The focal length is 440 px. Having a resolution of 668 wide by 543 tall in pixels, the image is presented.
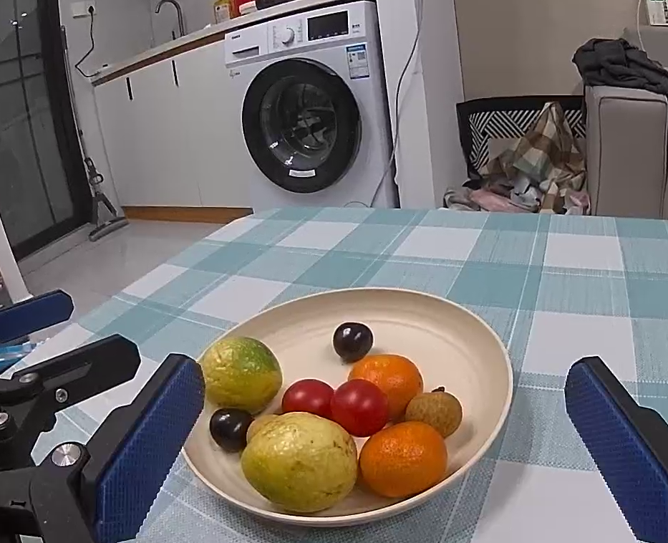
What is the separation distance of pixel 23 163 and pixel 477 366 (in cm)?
250.5

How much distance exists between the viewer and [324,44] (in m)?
1.29

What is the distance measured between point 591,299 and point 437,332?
0.439 feet

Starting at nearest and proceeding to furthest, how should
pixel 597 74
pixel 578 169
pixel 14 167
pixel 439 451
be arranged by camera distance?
pixel 439 451 → pixel 597 74 → pixel 578 169 → pixel 14 167

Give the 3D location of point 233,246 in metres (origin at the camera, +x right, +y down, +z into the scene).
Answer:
(-0.125, -0.029, 0.533)

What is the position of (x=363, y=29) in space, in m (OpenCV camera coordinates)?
(0.076, -0.749, 1.216)

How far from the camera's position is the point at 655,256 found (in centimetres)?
33.6

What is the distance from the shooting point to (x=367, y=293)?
33.1 centimetres

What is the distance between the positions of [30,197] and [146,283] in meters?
2.13

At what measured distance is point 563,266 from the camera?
0.36 m

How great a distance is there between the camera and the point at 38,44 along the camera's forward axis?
69.88 inches

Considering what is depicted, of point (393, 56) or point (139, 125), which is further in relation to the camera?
point (139, 125)

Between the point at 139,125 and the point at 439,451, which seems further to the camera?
the point at 139,125

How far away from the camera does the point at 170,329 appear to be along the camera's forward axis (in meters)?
0.38

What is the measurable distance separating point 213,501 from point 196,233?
1.92m

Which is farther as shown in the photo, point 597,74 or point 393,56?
point 393,56

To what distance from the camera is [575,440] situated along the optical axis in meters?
0.20

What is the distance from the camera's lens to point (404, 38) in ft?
3.96

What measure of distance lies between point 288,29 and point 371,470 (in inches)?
57.62

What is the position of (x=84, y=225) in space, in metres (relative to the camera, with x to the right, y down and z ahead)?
(-1.480, -0.244, 2.290)

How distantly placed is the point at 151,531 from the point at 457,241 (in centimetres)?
38.1

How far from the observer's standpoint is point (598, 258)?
1.179 ft

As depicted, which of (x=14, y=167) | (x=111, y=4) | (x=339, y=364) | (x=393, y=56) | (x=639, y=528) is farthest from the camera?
(x=111, y=4)
